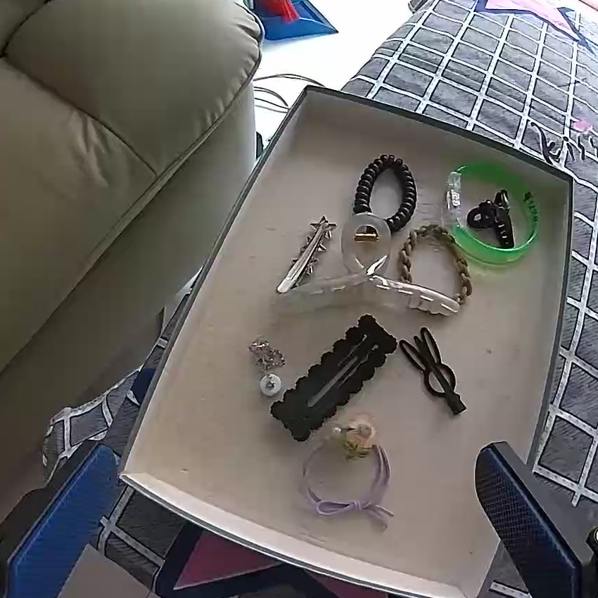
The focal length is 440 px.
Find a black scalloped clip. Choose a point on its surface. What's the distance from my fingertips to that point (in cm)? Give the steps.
Where the fingertips would meet: at (294, 432), depth ≈ 13.1 cm
Black scalloped clip: at (335, 378), depth ≈ 25.0 cm
Forward = object depth − fingertip depth = 25.0 − 13.1 = 11.9 cm
Right of the fingertips ≈ 2.3 cm
Down from the fingertips ≈ -0.1 cm
Total distance = √(forward² + right² + down²) = √(11.9² + 2.3² + (-0.1)²) = 12.1 cm
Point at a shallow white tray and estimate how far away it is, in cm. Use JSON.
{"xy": [214, 444], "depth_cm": 24.6}
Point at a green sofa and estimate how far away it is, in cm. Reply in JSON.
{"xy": [10, 205], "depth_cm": 41.8}
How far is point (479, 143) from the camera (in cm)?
27.6
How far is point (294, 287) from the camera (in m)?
0.268
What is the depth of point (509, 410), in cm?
24.5
